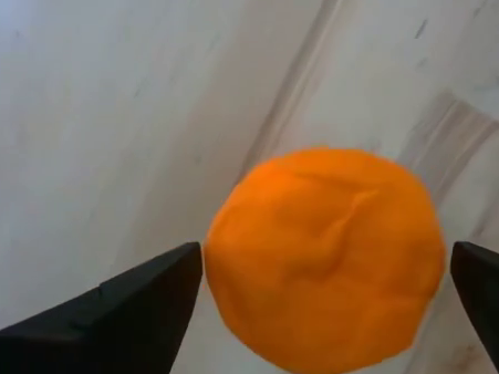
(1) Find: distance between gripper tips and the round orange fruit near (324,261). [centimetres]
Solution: 1.3
